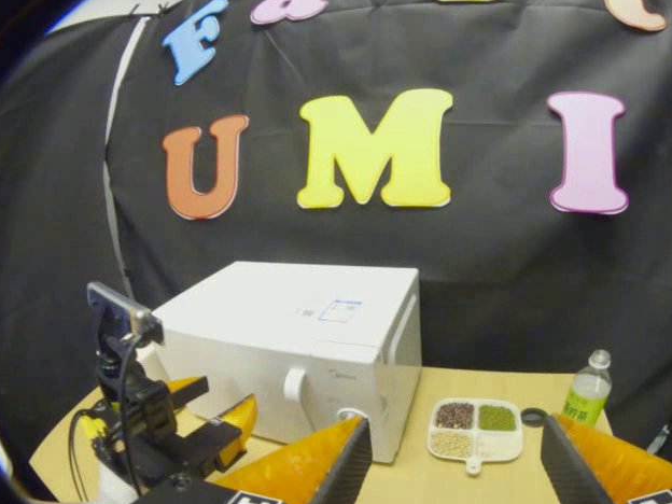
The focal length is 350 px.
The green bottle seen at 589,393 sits 13.1 in from the camera.
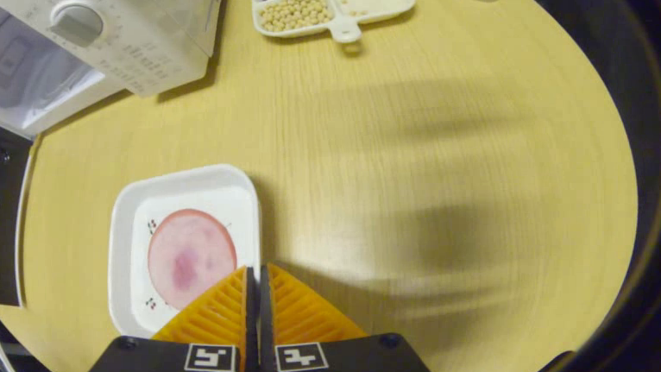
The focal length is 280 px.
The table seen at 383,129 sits 7.1 in from the camera.
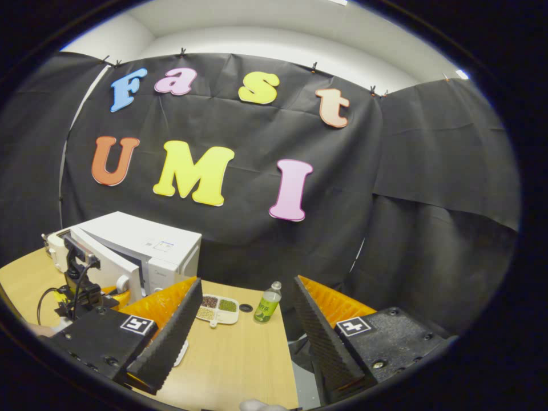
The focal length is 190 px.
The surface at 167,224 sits 31.0 in from the camera.
